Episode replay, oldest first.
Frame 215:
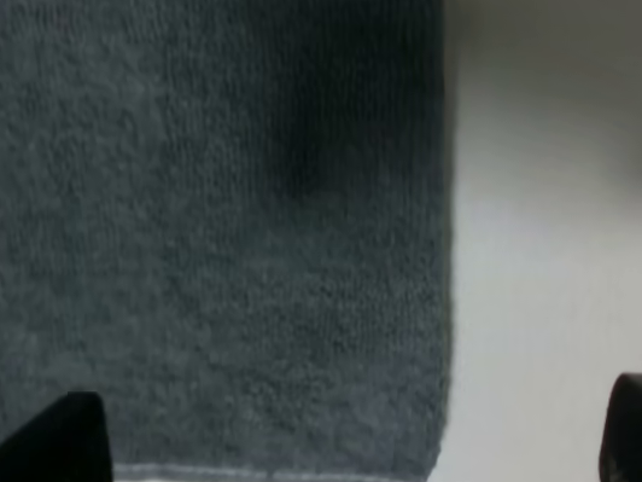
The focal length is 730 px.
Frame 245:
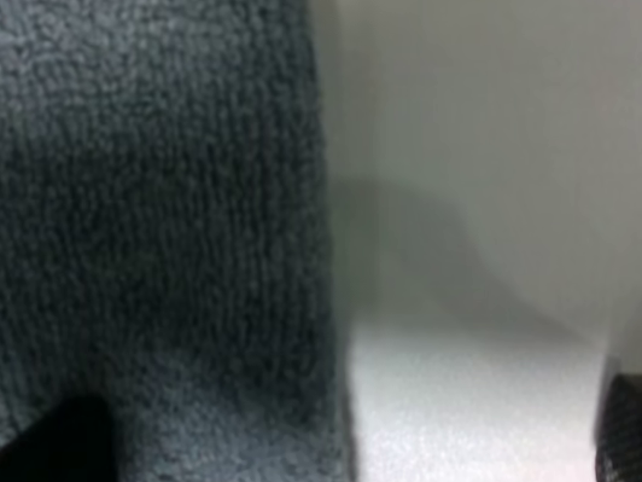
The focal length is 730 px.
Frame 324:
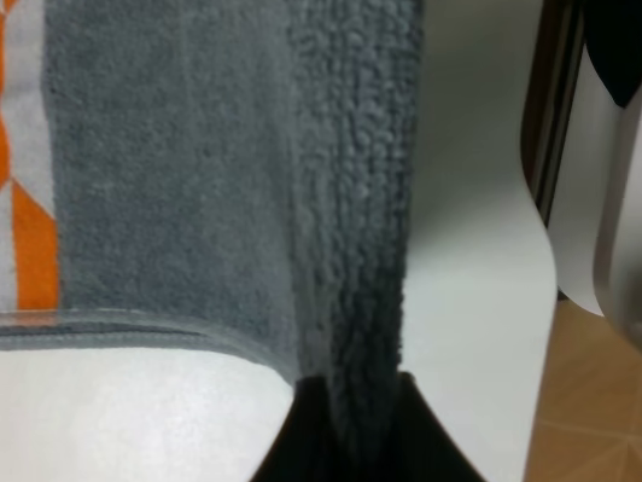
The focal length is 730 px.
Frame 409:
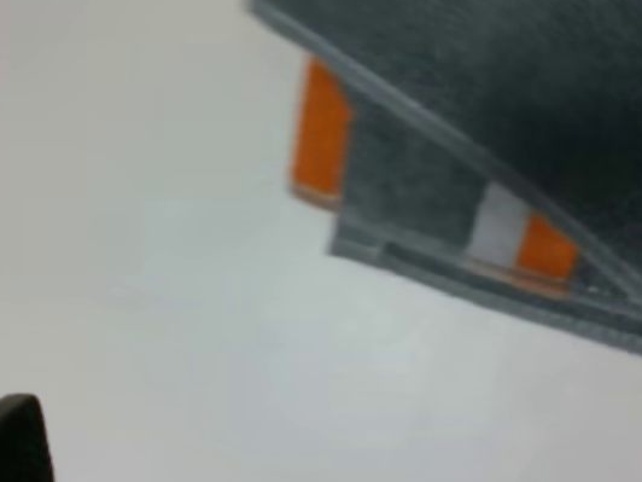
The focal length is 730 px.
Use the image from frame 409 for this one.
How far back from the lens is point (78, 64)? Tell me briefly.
Around 23.7 centimeters.

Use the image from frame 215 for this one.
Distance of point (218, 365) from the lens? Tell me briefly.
Point (218, 365) sits about 19.2 centimeters away.

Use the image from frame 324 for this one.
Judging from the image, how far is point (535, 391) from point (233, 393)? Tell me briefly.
Estimated: 10.9 centimeters.

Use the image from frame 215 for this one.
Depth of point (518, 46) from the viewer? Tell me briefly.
The camera is 16.6 centimeters from point (518, 46).

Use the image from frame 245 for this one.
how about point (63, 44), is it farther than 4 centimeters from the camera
yep

